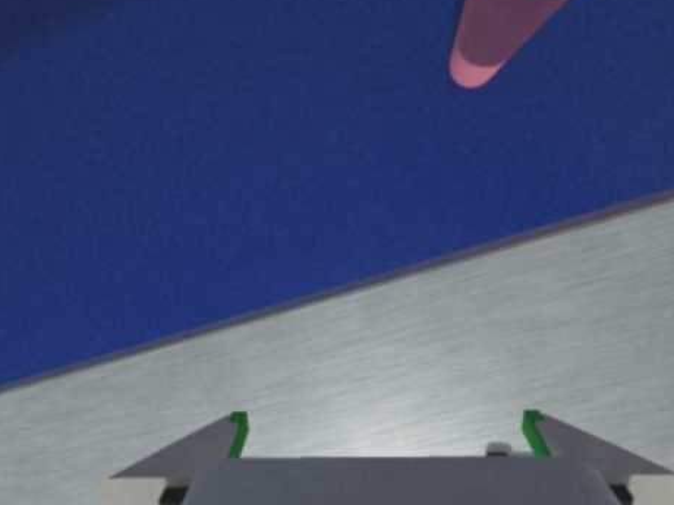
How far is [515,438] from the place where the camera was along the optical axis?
0.325m

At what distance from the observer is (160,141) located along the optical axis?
1.071m

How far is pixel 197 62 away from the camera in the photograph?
1.015 metres

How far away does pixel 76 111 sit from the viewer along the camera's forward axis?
1.093 meters

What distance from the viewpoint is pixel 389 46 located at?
3.065ft

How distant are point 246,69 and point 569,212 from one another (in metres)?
0.738

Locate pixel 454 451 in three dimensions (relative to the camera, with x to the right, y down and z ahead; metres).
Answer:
(0.090, 0.153, 0.337)

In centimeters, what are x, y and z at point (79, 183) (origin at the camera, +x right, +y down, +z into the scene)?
(-61.0, -15.9, 113.4)

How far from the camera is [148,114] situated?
106.2 cm

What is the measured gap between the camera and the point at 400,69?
0.940 m

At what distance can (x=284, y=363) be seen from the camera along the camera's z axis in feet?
1.136

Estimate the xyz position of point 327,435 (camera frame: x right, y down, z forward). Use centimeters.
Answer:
(-0.7, 14.6, 35.4)

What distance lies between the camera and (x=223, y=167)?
3.468ft

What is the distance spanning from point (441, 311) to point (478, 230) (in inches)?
28.02
